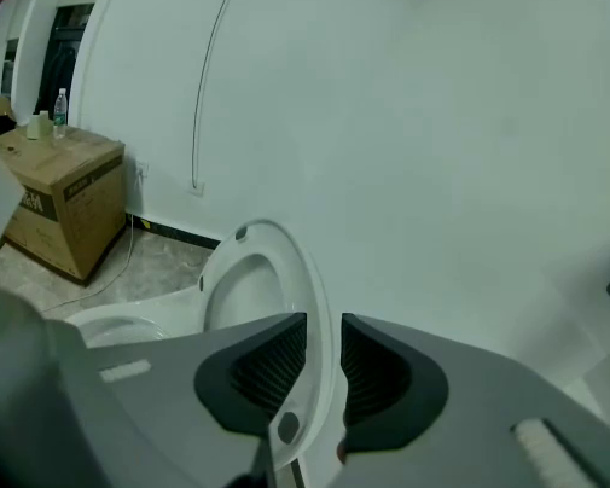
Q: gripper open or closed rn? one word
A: open
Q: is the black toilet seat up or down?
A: it's up, but it's white, not black
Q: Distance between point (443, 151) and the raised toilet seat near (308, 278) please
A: 14.5 in.
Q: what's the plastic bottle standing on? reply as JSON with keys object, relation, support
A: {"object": "plastic bottle", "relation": "on", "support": "cardboard box"}
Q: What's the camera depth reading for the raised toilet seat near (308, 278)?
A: 6.4 in.
